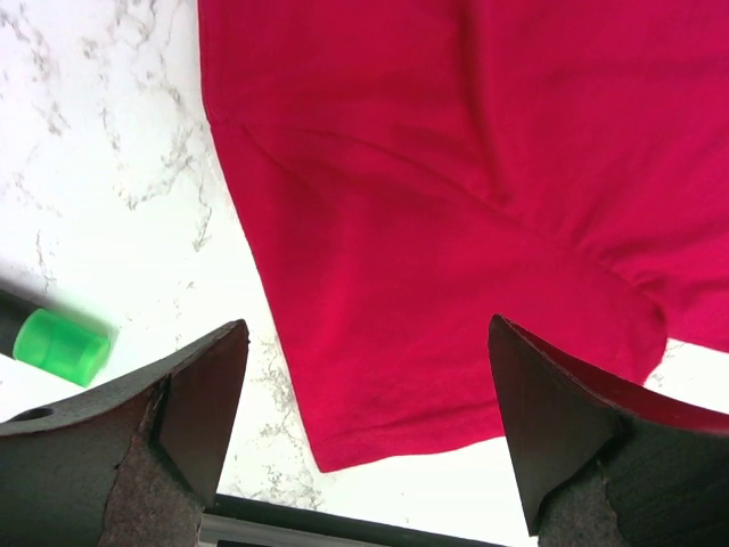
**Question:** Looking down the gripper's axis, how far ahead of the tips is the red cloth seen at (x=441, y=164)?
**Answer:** about 6.8 cm

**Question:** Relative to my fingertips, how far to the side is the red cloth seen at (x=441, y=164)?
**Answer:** right by 3.0 cm

